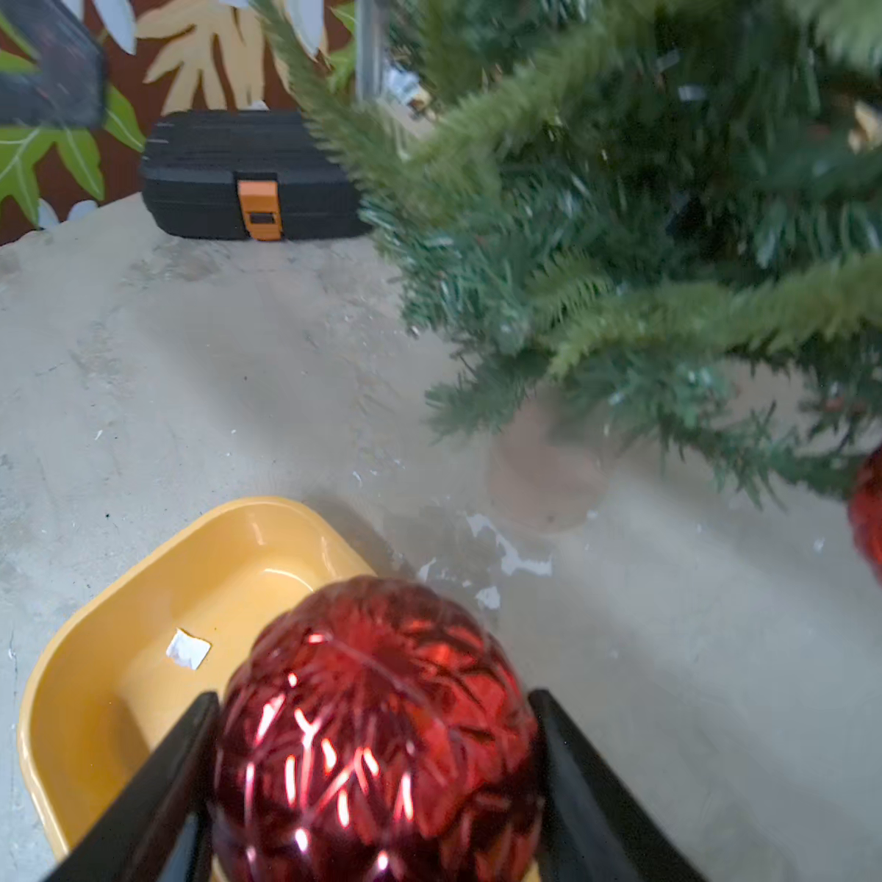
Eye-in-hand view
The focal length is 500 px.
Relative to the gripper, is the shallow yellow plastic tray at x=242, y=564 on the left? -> Yes
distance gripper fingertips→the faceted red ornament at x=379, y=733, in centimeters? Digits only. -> 2.6
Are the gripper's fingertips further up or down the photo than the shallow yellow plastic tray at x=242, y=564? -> Down
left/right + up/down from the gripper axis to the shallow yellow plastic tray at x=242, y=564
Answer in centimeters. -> left by 8.2; down by 11.7
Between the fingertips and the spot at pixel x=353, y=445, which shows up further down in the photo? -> The fingertips
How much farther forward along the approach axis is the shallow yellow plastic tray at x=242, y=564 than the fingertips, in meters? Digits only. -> 0.183
